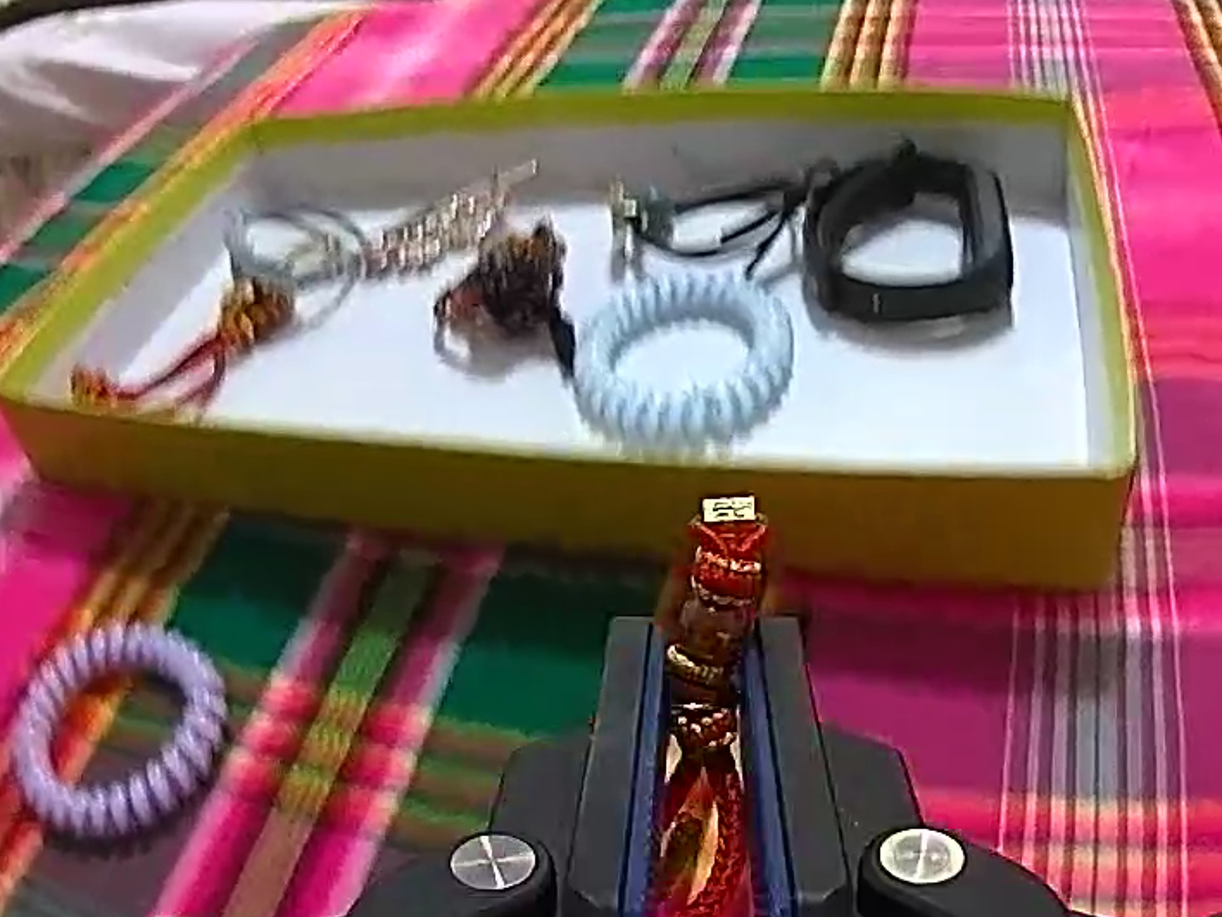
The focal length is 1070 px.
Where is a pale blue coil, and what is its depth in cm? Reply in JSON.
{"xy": [684, 415], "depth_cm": 23.6}
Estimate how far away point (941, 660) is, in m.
0.19
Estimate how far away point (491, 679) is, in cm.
19.8
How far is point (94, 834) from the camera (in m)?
0.17
